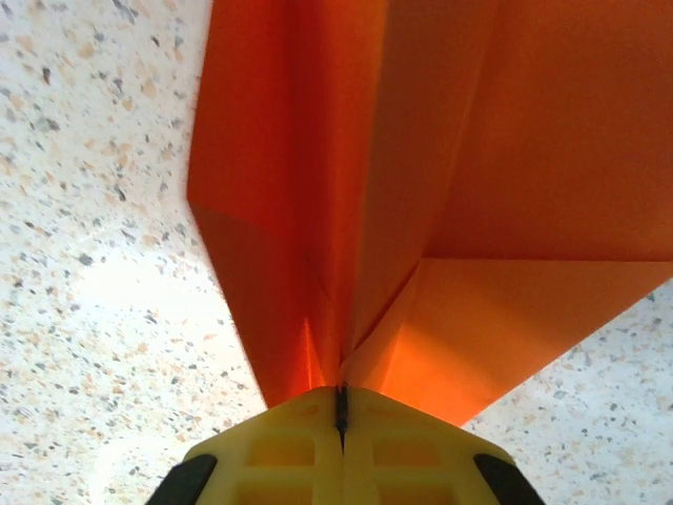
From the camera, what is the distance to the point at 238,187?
4.26 inches

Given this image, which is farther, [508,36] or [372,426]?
[508,36]

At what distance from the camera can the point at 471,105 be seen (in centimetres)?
10.2

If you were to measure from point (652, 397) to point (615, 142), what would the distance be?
0.263 feet

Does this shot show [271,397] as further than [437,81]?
Yes

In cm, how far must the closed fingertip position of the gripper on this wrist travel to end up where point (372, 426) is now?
2.2

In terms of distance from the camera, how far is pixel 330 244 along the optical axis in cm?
11.2

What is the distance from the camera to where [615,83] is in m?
0.099

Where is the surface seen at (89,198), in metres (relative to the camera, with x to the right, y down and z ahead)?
(-0.067, -0.016, 0.111)

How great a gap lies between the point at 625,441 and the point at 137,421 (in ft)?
0.521

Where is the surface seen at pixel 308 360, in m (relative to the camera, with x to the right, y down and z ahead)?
(-0.009, 0.032, 0.126)

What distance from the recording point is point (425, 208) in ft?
0.361

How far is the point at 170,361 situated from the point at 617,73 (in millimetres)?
144

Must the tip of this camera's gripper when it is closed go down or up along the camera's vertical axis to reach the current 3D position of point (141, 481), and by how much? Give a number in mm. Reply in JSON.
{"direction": "down", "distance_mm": 44}

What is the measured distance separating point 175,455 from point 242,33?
0.131m

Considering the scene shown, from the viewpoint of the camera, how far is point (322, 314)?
115 millimetres

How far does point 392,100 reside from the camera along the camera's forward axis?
0.099 meters

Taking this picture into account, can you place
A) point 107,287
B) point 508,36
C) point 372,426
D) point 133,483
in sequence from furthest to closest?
point 133,483 → point 107,287 → point 508,36 → point 372,426

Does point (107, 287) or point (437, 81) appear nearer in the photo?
point (437, 81)

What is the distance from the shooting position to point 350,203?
0.351ft

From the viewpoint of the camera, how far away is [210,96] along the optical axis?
100mm

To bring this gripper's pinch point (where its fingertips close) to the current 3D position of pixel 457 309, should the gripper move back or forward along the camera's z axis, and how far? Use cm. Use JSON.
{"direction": "forward", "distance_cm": 2.6}

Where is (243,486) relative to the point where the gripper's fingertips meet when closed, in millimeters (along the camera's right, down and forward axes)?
(-15, -2, -35)

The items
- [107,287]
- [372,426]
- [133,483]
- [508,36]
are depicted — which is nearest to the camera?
[372,426]

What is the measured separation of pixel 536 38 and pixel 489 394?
3.90 inches

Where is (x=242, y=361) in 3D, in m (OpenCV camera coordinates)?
(-0.029, 0.032, 0.126)
